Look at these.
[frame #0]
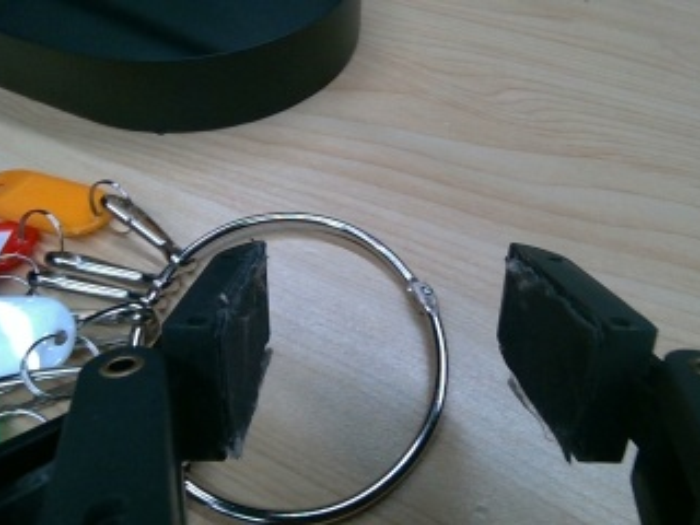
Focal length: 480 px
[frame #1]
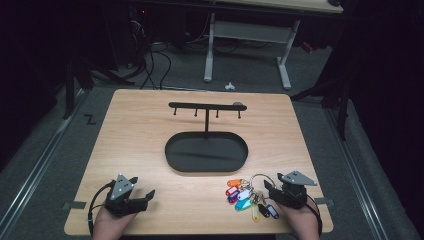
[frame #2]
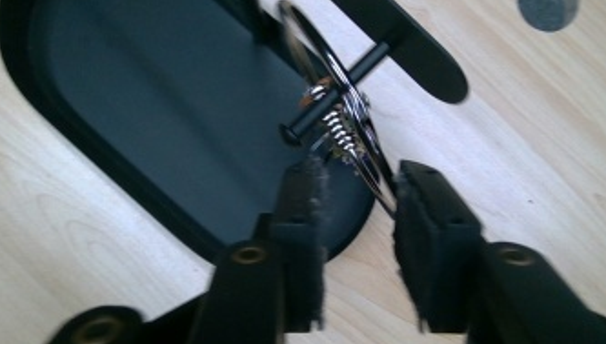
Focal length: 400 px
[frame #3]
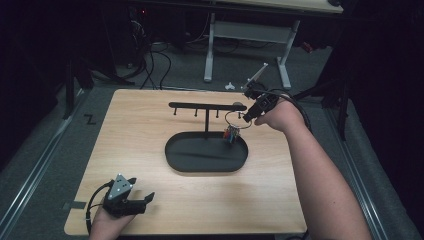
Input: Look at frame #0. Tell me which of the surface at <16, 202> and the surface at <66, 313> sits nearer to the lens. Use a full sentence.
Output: Of the surface at <66, 313> and the surface at <16, 202>, the one nearer the lens is the surface at <66, 313>.
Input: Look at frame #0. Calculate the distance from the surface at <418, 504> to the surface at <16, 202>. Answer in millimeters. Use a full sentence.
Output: Between the surface at <418, 504> and the surface at <16, 202>, the distance is 152mm.
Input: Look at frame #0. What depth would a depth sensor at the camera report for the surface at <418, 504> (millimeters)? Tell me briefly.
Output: The scene depth at the surface at <418, 504> is 113mm.
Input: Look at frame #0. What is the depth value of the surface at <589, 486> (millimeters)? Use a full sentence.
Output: Seen from the camera, the surface at <589, 486> lies at a depth of 116mm.
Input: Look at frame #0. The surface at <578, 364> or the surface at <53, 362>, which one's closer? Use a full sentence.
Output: Depth-wise, of the surface at <53, 362> and the surface at <578, 364>, the nearer is the surface at <578, 364>.
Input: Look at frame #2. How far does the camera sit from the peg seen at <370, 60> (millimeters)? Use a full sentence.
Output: The peg seen at <370, 60> has a depth from the camera of 110mm.
